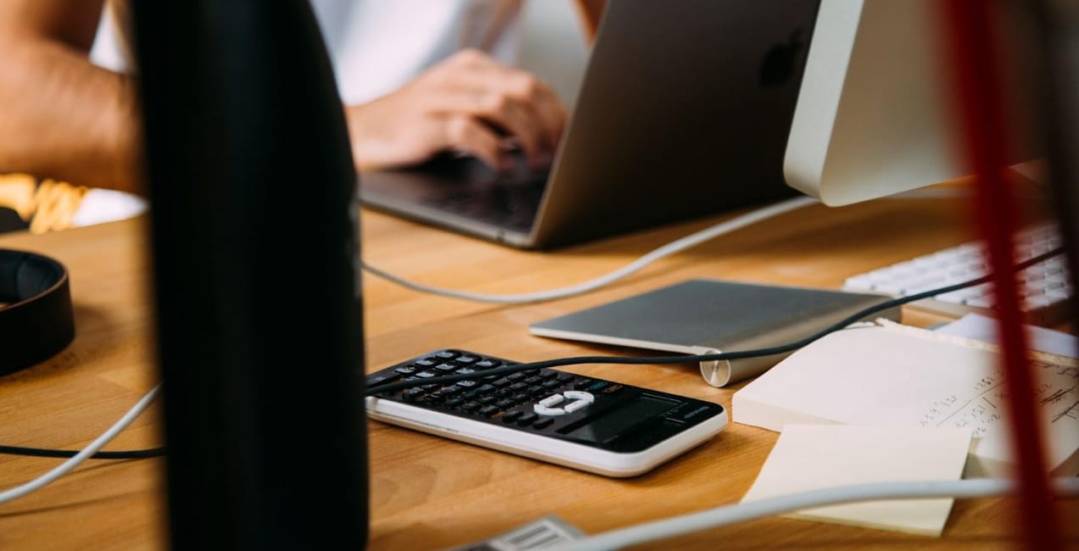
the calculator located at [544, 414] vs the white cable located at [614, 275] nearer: the calculator
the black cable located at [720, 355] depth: 29.4 in
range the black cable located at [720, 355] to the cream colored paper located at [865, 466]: 4.7 in
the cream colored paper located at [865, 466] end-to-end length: 3.0 in
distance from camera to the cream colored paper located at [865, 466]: 25.3 in
